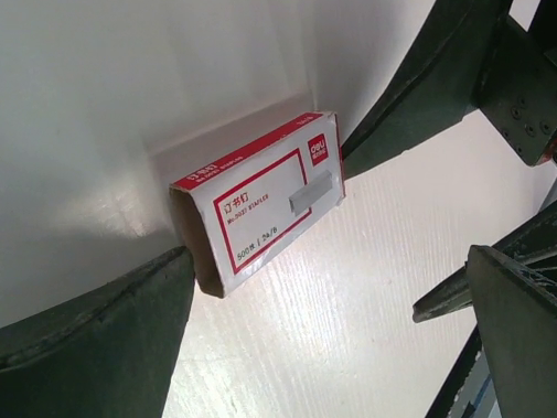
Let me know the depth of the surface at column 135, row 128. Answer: 0.136 metres.
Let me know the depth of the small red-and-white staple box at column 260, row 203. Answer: 0.161 metres.
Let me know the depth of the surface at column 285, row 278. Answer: 0.199 metres.
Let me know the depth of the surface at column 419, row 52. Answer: 0.175 metres.
